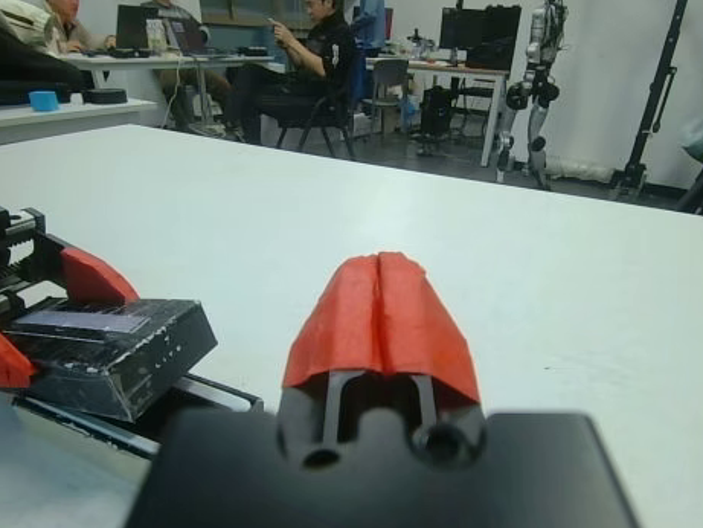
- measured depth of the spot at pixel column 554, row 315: 0.345 m
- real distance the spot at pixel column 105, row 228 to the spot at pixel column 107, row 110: 0.660 m
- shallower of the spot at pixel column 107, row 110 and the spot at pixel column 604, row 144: The spot at pixel column 107, row 110
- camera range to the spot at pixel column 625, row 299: 0.376 m
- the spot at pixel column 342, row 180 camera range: 0.702 m
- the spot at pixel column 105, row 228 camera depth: 0.474 m
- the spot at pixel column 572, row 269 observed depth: 0.433 m
